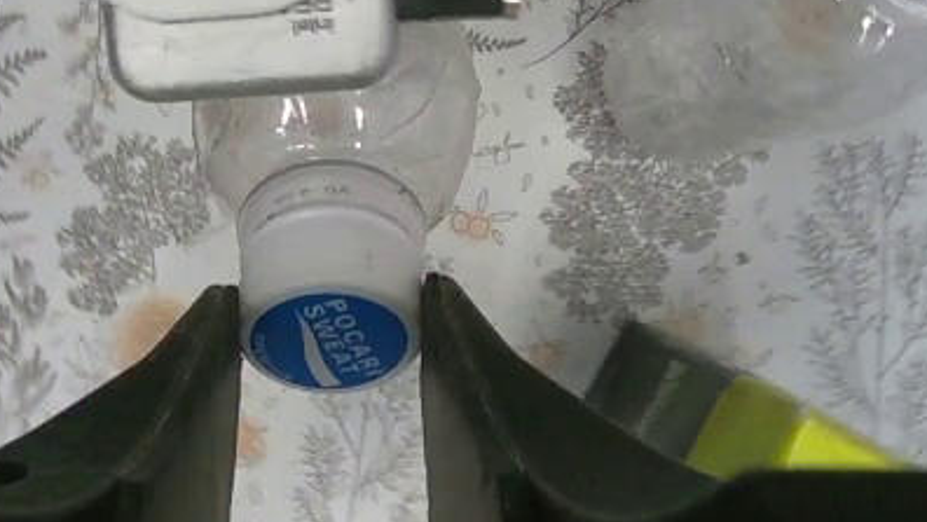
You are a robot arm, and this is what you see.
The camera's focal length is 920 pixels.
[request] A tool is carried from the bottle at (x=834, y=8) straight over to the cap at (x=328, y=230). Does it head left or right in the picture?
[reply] Left
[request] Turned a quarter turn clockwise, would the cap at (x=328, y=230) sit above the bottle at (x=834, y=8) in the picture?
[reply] Yes
